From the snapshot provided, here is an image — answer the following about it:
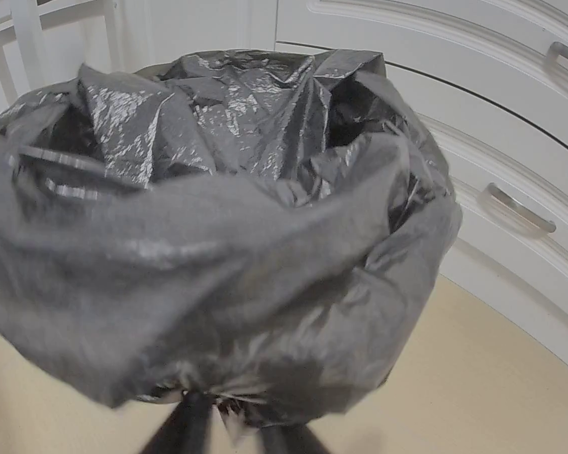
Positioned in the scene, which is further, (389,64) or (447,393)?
(389,64)

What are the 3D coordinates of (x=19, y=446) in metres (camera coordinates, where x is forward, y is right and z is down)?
(0.119, -0.259, 0.226)

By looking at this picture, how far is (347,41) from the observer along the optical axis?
31.2cm

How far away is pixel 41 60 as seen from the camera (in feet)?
0.66

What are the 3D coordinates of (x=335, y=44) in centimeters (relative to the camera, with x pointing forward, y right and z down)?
(32.3, 7.8, -24.6)

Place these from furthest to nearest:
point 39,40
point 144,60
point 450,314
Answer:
point 144,60, point 450,314, point 39,40

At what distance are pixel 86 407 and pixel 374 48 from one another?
21.07 inches

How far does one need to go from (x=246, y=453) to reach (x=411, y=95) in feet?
1.45

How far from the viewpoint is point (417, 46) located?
27.2cm

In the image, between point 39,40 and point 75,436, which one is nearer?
point 75,436

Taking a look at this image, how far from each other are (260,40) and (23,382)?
1.909 feet

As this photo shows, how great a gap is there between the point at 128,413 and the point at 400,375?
12.15 inches

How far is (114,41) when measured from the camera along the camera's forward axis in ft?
1.52

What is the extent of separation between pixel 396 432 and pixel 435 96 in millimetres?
383

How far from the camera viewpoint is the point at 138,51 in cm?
52.1

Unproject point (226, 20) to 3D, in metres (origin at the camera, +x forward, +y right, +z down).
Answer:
(0.377, -0.080, -0.356)

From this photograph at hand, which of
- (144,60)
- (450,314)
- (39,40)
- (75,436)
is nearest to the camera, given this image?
(75,436)

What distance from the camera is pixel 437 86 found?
0.28 metres

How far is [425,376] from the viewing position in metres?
0.28

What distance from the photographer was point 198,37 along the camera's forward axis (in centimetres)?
42.2

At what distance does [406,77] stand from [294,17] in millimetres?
175

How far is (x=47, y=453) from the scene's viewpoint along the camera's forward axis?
129 millimetres

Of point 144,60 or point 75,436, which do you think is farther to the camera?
point 144,60
